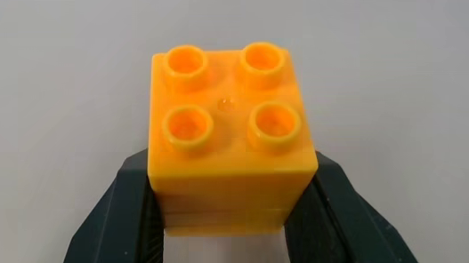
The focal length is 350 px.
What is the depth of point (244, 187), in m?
0.073
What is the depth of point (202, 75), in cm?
7.5
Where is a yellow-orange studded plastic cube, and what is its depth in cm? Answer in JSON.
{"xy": [233, 162], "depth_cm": 6.8}
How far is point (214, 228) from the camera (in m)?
0.090
